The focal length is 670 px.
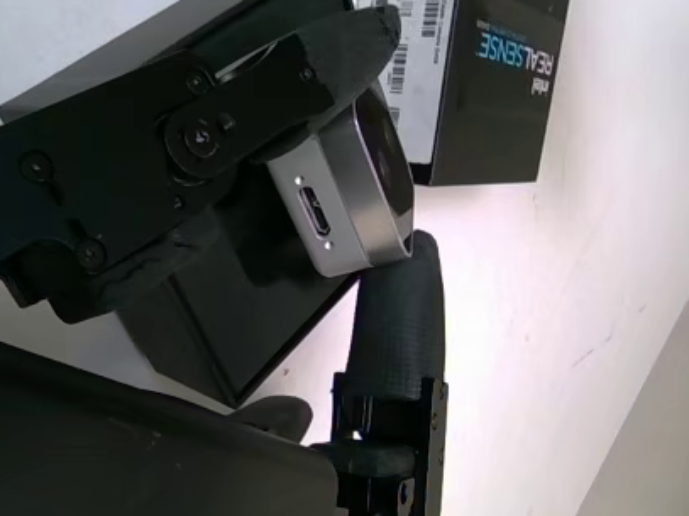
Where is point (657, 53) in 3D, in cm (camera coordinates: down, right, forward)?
(-15.6, 23.9, 53.9)

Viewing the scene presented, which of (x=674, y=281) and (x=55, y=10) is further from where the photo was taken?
(x=674, y=281)

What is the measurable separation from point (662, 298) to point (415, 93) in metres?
0.62

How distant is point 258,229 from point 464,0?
110 mm

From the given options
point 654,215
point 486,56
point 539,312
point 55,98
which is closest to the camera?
point 55,98

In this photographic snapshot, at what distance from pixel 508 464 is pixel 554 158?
21.9 centimetres

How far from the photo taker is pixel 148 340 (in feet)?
0.59

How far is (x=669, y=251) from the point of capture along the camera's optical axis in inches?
28.45

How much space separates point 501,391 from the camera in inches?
17.26

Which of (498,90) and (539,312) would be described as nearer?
(498,90)

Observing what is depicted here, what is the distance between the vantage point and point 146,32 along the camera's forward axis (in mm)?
160

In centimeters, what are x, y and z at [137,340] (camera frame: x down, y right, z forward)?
(2.4, -6.0, 18.7)

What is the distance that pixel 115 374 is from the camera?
18.8 centimetres

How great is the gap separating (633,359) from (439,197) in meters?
0.49

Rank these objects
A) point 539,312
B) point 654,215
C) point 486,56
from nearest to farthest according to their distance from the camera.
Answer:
point 486,56, point 539,312, point 654,215

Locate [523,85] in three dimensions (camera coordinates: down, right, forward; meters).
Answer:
(-0.067, 0.069, 0.270)

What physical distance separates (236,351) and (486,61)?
14.0 cm

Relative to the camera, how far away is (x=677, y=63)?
0.59m

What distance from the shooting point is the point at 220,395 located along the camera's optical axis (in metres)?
0.17

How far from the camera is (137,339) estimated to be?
0.609ft

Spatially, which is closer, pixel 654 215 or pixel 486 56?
pixel 486 56

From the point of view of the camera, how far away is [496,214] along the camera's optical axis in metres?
0.37

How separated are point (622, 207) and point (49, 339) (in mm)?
492
